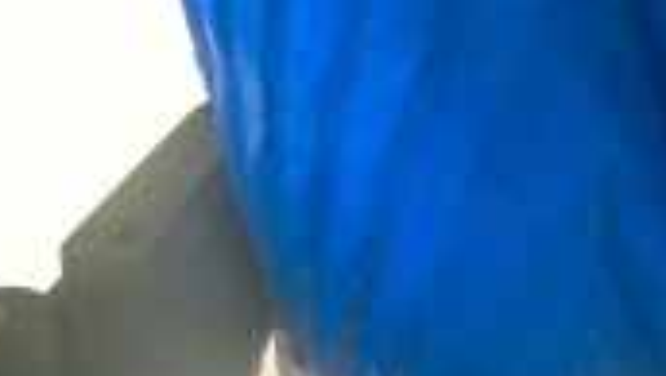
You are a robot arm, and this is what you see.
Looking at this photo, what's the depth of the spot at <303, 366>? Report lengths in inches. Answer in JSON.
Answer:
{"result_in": 3.0}
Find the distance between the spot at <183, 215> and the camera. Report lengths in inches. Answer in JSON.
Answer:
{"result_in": 2.9}
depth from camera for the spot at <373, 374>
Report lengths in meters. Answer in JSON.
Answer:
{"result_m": 0.068}
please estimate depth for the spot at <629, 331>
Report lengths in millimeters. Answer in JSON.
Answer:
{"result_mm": 55}
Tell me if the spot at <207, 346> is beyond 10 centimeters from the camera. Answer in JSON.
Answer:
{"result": false}
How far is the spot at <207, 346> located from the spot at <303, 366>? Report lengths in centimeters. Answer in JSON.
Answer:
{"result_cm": 0.9}
